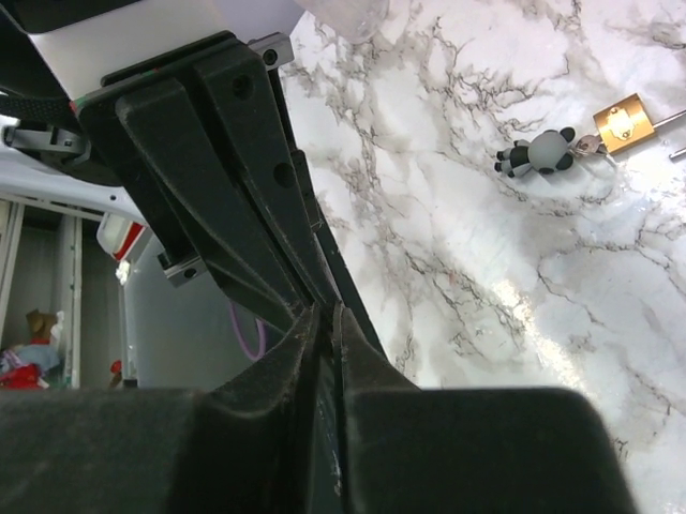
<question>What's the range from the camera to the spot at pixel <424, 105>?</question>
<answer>Around 39.6cm.</answer>
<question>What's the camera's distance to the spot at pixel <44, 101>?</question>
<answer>Around 18.3cm.</answer>
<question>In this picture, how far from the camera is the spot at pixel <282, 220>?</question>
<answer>Around 15.2cm.</answer>
